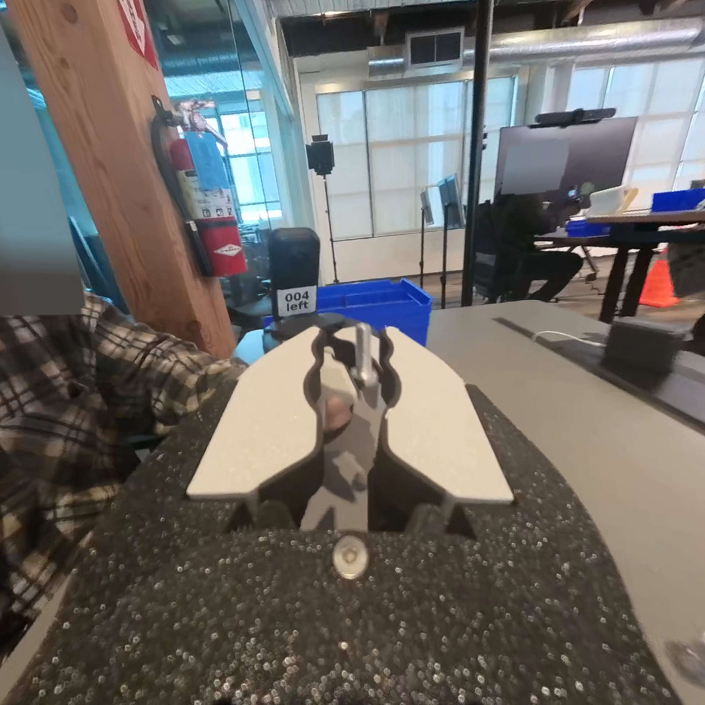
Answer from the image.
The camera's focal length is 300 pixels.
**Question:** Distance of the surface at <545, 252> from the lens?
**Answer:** Approximately 2136 millimetres.

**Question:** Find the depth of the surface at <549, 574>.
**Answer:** Approximately 51 millimetres.

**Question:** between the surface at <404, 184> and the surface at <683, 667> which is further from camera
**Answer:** The surface at <404, 184>.

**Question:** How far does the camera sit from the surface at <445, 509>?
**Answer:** Approximately 62 millimetres.

